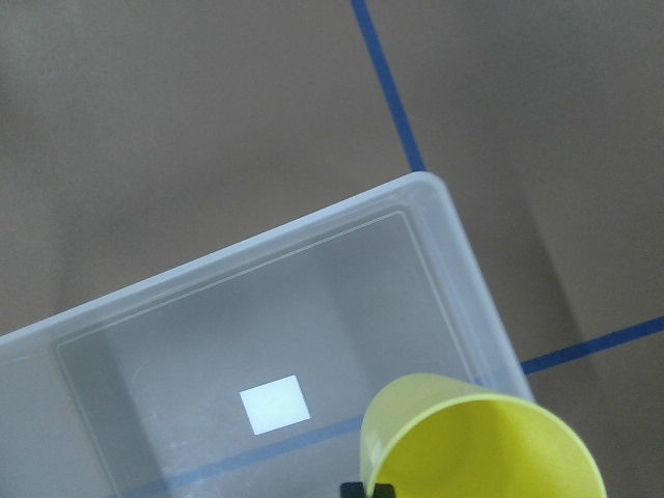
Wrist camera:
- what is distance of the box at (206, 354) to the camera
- 0.369 m
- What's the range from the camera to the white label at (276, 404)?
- 0.367 m
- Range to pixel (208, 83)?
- 0.360 m
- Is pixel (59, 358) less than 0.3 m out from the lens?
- No
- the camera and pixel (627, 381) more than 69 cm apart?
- No
